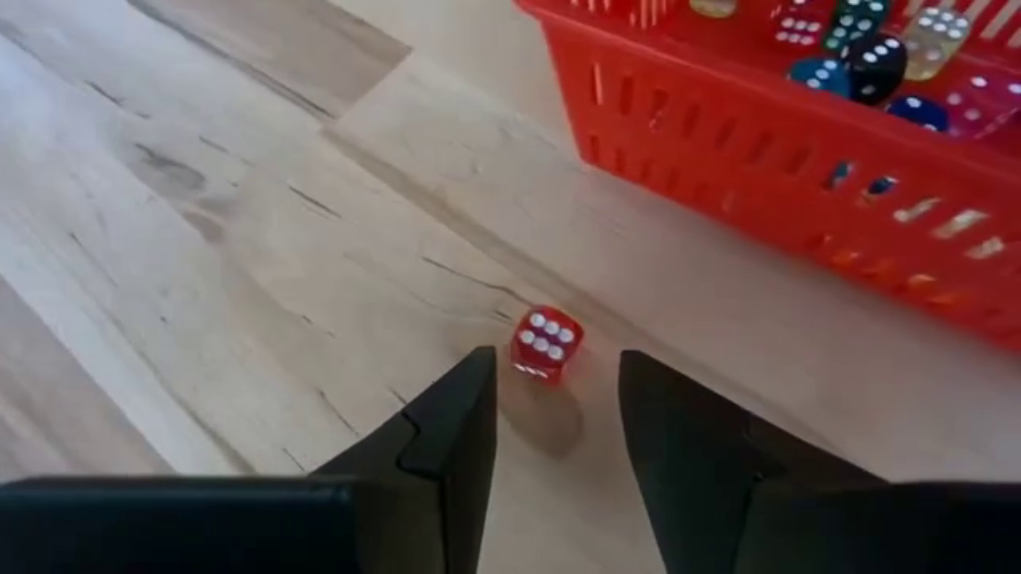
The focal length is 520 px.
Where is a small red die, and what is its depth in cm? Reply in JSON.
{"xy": [547, 334], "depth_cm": 11.5}
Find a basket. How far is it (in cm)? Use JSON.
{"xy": [760, 150], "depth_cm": 9.9}
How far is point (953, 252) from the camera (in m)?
0.098
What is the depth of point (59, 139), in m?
0.166
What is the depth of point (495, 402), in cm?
9.3
